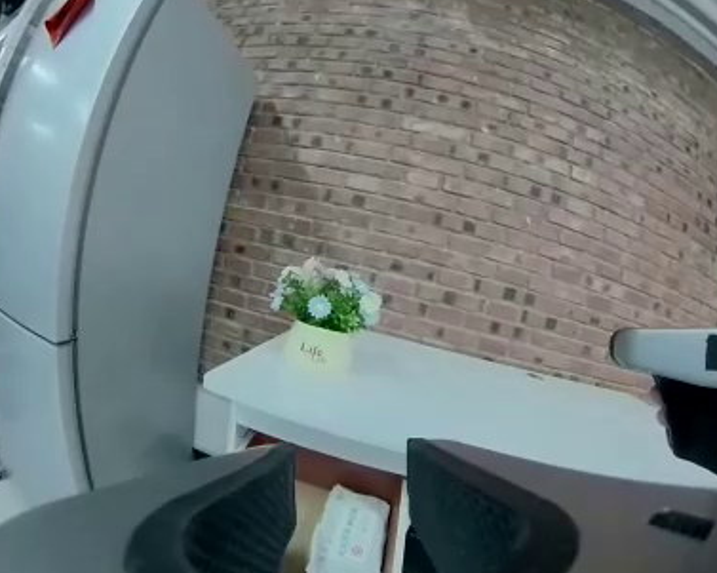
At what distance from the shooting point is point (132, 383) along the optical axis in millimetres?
597

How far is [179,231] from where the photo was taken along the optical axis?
0.69m

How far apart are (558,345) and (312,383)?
88.7 centimetres

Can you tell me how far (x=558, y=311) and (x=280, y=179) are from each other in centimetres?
103.6

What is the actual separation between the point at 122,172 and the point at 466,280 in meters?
0.95

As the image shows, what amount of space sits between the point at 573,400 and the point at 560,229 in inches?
21.56

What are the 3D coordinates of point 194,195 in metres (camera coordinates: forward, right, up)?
(0.714, -0.448, 0.259)

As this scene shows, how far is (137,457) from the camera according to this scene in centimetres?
62.7

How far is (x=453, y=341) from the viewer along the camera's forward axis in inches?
35.72

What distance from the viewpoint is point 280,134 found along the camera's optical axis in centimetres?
91.6

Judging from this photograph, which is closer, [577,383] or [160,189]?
[160,189]

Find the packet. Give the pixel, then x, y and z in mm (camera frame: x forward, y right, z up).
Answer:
(347, 545), at (334, -13, -386)

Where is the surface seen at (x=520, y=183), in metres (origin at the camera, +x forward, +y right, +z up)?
(0.862, 0.529, 0.342)

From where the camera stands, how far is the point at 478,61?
84.6 centimetres

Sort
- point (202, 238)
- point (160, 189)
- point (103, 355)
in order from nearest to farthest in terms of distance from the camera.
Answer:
point (103, 355) < point (160, 189) < point (202, 238)

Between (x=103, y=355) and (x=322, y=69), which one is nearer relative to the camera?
(x=103, y=355)

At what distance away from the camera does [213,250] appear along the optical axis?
87.6 cm

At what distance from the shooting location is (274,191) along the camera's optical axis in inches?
36.54
